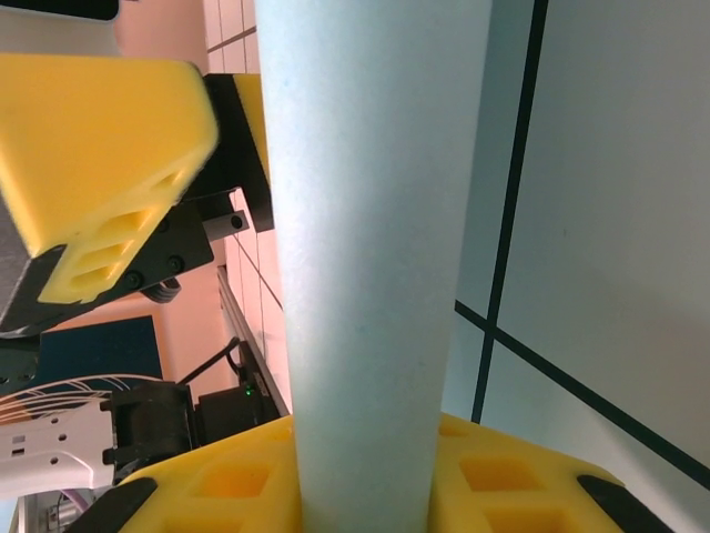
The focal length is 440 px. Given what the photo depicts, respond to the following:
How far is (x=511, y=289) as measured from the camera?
0.114 meters

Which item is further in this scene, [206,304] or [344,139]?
[206,304]

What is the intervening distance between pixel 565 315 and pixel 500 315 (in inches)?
0.84

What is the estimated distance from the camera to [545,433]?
4.34 inches

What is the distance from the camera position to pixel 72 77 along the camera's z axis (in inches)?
2.83

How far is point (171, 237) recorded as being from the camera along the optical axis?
0.520 feet

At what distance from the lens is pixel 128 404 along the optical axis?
40.3 centimetres

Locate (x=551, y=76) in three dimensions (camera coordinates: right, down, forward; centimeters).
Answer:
(4.2, -4.2, 9.3)

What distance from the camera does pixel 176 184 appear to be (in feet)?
0.285

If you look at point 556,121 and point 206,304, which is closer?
point 556,121

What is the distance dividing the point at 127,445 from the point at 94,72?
395 mm

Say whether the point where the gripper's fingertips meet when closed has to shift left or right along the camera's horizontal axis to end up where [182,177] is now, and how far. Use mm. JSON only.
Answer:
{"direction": "left", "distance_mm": 36}

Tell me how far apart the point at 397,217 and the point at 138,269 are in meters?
0.128

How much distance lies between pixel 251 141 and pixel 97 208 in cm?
9.5

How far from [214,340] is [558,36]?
0.763 metres

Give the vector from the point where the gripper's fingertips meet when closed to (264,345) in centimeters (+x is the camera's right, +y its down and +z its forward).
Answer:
(-9.4, 4.2, 35.6)

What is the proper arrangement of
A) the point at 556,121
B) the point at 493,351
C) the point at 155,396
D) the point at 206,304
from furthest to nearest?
the point at 206,304 > the point at 155,396 > the point at 493,351 > the point at 556,121

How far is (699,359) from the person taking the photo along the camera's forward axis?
75mm

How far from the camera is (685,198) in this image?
73 mm

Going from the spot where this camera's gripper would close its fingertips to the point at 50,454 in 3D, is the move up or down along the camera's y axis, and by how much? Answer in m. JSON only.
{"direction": "down", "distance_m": 0.116}

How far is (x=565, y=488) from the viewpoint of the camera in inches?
2.37

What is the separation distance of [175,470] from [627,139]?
0.316 feet

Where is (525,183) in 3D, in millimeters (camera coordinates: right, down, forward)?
(41, -21, 105)

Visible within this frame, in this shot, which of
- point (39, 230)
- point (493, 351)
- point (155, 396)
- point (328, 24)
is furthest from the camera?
point (155, 396)

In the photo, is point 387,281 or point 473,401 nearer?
point 387,281

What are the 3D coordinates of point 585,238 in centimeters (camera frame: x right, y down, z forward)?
(4.9, -0.7, 9.2)

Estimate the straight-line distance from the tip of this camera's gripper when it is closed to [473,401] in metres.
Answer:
0.056
